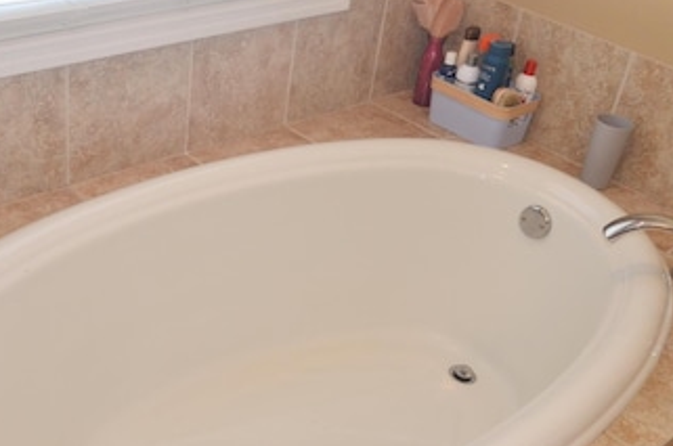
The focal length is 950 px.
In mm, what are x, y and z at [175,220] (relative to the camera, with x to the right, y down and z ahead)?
(-305, -4, 1781)

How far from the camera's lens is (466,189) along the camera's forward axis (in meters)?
2.12

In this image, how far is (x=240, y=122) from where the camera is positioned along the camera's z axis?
2064mm

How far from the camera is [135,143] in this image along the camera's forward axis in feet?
6.16

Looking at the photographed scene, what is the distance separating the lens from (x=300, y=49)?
6.91 feet

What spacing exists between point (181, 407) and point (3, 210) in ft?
1.71

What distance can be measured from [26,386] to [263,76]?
85 centimetres

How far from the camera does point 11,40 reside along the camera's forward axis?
158 centimetres

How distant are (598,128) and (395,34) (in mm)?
544

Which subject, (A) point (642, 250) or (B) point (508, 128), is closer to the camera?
(A) point (642, 250)

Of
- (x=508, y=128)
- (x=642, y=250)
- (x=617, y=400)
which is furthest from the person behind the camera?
(x=508, y=128)

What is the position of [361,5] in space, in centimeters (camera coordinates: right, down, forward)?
(5, -49, 220)

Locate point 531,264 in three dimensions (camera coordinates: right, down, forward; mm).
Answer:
(419, 92, 2080)

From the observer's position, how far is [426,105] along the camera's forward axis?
2360 millimetres

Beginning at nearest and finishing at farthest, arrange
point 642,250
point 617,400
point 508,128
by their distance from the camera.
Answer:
1. point 617,400
2. point 642,250
3. point 508,128

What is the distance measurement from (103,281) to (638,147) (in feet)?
3.99

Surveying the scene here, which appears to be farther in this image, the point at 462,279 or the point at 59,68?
the point at 462,279

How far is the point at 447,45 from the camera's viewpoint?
241cm

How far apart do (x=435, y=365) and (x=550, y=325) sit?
0.90 feet

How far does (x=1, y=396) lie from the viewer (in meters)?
1.51

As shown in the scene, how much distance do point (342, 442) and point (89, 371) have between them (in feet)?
1.73

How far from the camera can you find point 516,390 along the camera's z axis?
6.76 feet

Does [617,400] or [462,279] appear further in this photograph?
[462,279]
